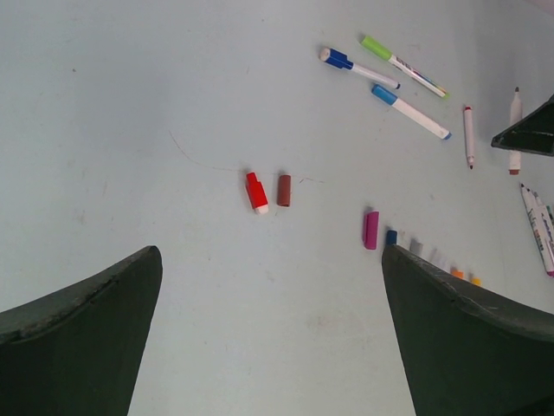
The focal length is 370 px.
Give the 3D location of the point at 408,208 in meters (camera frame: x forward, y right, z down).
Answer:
(0.439, 0.155, 0.001)

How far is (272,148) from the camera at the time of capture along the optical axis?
38.2cm

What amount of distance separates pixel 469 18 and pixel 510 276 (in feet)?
1.246

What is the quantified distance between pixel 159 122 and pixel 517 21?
1.983 ft

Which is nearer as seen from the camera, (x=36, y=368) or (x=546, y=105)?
(x=36, y=368)

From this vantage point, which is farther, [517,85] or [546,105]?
[517,85]

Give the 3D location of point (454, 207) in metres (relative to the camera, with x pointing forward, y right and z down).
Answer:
(0.468, 0.224, -0.001)

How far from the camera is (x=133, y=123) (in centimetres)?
33.2

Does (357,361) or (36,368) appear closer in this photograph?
(36,368)

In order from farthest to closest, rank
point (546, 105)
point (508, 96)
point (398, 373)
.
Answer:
1. point (508, 96)
2. point (546, 105)
3. point (398, 373)

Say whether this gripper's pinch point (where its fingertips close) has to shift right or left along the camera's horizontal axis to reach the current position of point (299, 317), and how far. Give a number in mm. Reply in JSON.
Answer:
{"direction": "right", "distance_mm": 24}

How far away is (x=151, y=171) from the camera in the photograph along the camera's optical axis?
0.330 metres

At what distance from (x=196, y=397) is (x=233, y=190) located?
18.4cm

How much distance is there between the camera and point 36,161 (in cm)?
29.6

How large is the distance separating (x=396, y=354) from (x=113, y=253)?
0.302 meters

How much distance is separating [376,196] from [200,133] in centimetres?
20.6

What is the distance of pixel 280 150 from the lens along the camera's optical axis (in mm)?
385

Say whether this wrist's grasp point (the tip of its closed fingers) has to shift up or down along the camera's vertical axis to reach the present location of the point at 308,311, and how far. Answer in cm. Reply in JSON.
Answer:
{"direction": "down", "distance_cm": 8.4}

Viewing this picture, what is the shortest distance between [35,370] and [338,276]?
336mm

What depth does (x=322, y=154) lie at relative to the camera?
15.92 inches

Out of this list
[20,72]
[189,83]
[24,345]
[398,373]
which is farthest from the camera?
[398,373]

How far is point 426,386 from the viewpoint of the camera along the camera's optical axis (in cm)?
10.6

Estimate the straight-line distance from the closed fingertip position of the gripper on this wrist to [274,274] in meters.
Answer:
0.214

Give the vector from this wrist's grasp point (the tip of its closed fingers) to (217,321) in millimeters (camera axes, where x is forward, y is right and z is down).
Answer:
(180, -51, 82)

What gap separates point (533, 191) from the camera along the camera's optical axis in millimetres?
537

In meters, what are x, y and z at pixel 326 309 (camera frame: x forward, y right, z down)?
(0.373, 0.050, 0.102)

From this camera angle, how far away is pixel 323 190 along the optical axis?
0.397 metres
